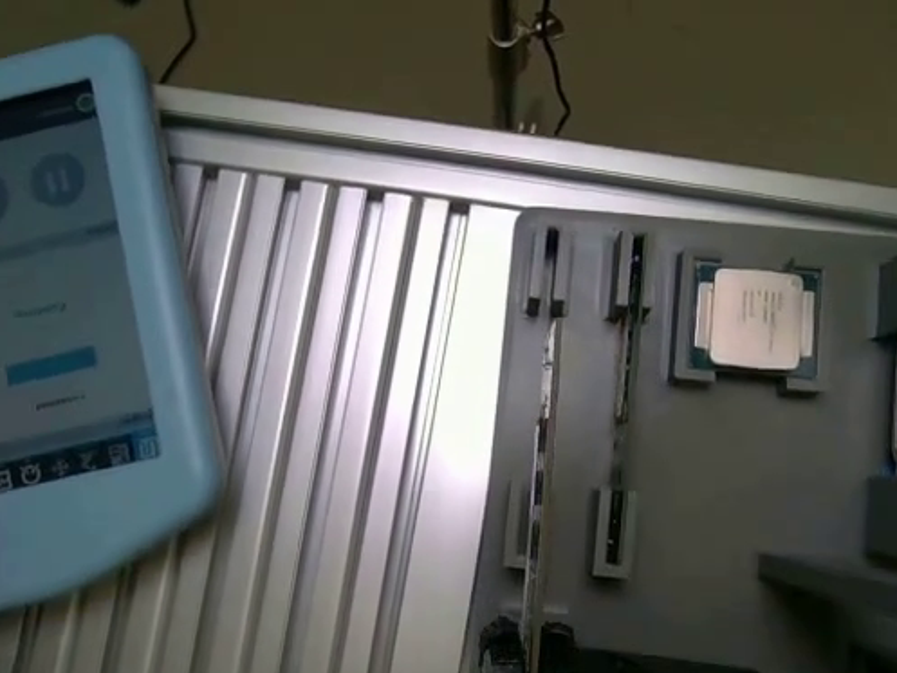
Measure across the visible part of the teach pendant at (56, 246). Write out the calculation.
True size ≈ 22.7 cm
Endpoints: (56, 46), (56, 596)
Size in pixels = 596 - 46 = 550 px
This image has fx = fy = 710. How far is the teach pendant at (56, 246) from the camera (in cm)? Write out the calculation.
Distance = focal length × true size / size in pixels = 710 × 22.7 / 550 = 29.3 cm
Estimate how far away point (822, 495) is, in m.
0.300
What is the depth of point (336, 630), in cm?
31.3
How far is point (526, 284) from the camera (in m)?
0.307
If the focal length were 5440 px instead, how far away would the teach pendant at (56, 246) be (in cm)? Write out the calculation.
Distance = focal length × true size / size in pixels = 5440 × 22.7 / 550 = 224.5 cm
